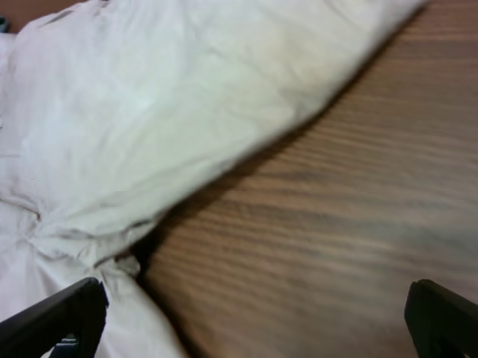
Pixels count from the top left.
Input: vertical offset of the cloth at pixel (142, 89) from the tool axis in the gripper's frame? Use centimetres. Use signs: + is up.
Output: 2.5
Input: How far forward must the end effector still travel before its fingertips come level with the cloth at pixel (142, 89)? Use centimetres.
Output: 21.6
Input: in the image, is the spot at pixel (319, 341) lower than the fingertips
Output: yes
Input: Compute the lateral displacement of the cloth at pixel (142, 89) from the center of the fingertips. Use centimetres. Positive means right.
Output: -10.0
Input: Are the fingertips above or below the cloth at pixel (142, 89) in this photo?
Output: below
